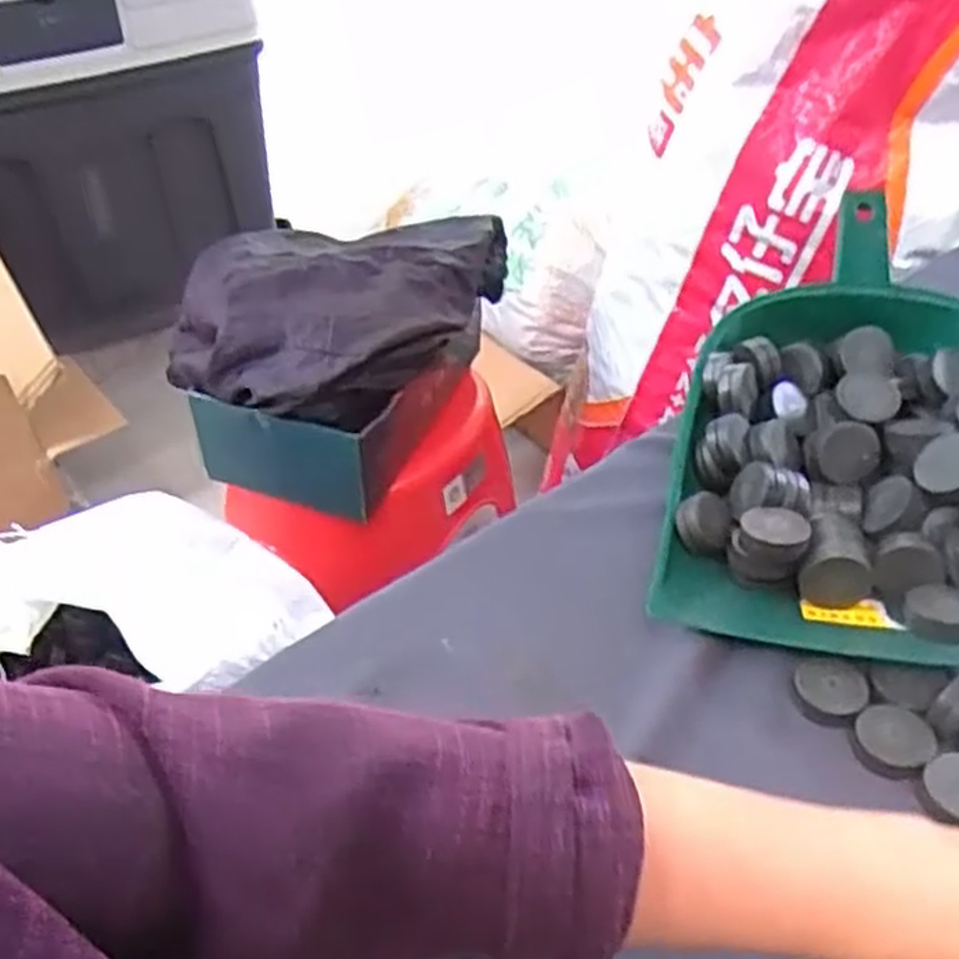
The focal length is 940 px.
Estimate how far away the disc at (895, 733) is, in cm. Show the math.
Endpoints: (854, 737), (936, 737)
Real size ~ 3.8 cm
Size in the image = 936 - 854 = 82 px
Depth = focal length * real size / size in the image = 940 * 3.8 / 82 = 43.6 cm
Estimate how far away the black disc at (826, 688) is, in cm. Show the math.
Endpoints: (793, 688), (870, 688)
Real size ~ 3.7 cm
Size in the image = 870 - 793 = 77 px
Depth = focal length * real size / size in the image = 940 * 3.7 / 77 = 45.2 cm
